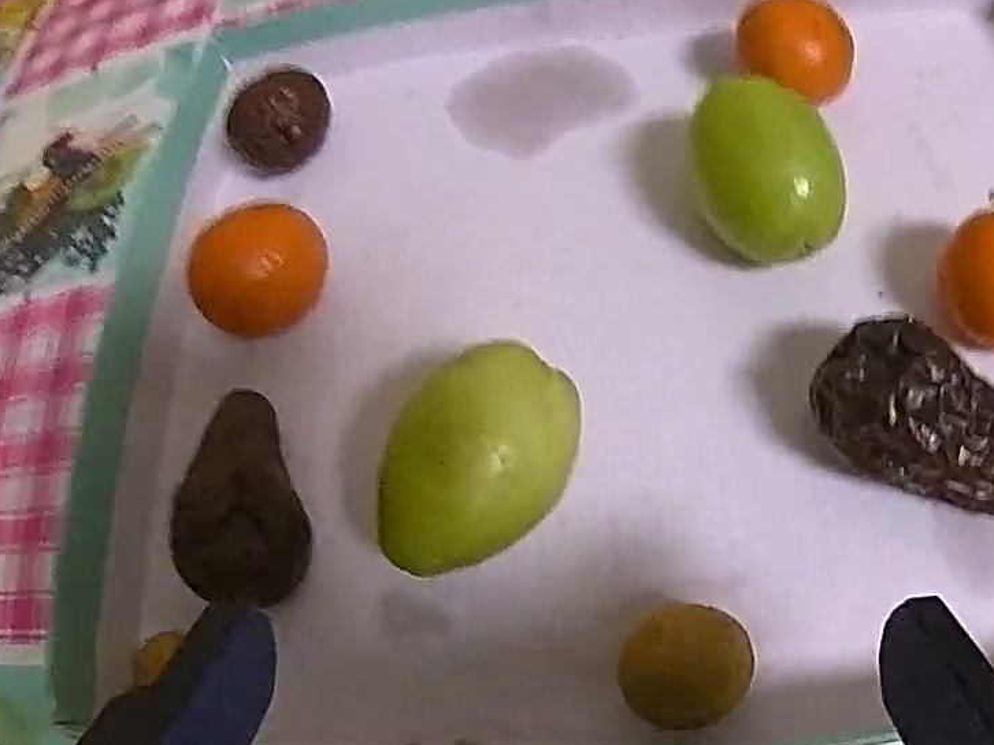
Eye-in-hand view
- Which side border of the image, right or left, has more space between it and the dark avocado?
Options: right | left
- right
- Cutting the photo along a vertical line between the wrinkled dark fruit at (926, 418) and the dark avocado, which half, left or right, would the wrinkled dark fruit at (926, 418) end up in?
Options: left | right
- right
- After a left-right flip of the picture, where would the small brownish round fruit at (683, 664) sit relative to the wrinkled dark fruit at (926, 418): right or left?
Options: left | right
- right
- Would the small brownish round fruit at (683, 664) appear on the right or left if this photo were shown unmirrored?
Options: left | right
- right
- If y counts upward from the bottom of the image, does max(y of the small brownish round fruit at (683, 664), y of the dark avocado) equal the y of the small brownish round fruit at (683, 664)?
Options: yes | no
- no
